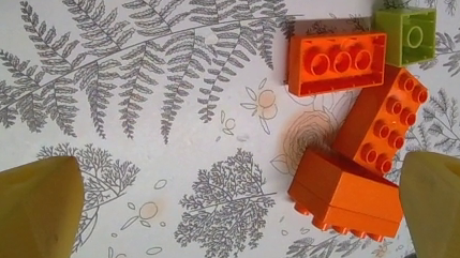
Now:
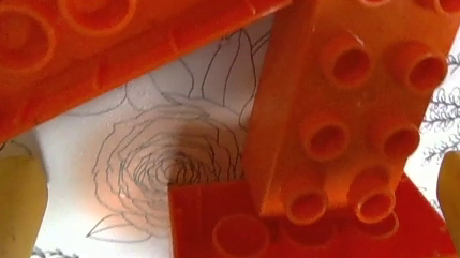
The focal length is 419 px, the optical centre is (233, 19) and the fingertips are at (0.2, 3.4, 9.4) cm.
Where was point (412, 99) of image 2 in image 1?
[404, 127]
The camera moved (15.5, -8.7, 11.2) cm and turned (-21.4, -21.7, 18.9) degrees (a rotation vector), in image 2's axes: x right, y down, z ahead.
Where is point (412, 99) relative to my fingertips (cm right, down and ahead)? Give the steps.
Same point in image 1: (404, 127)
Lens distortion: small
Without the rotation = (404, 127) rotated by (21.4, 21.7, -18.9) degrees = (642, -134)
Disparity in y = -134 - 99 = -233 px
Pixels from centre = -134 - 19 = -153 px
Depth = (focal length * move down - pixels from centre * move ahead) / disparity = (419 * (-8.7) - (-153) * 11.2) / (-233) = (-3645.3 - (-1713.6)) / (-233) = -1931.7 / (-233) = 8.3 cm
Right of the camera = (x - centre x) * depth / focal length = (412 - 233) * 8.3 / 419 = 3.5 cm
Down from the camera = (y - centre y) * depth / focal length = (99 - 19) * 8.3 / 419 = 1.6 cm
From the fingertips = (right, down, depth) - fingertips = (3.5, 1.6, 8.3) - (0.2, 3.4, 9.4) = (3.3, -1.8, -1.1) cm
Would the fingertips close on that exact spot? no
